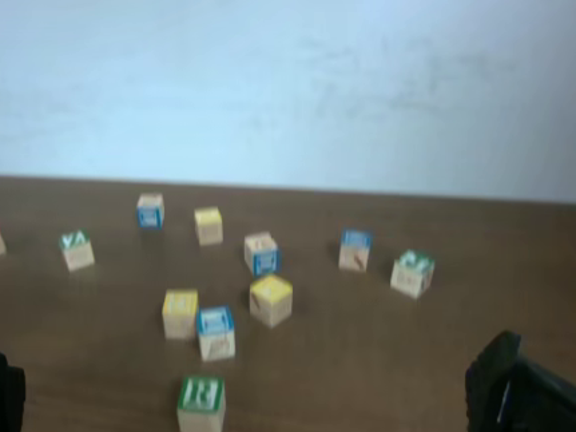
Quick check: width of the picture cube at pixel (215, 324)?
approx. 30 millimeters
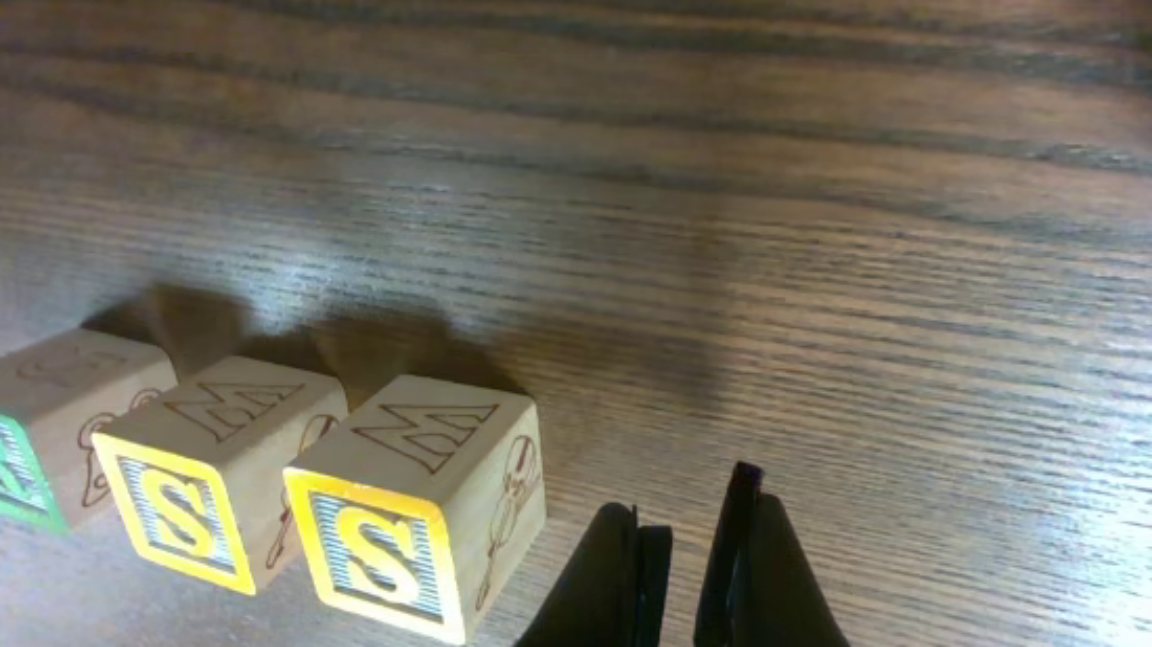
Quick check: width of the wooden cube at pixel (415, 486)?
approx. 44 millimeters
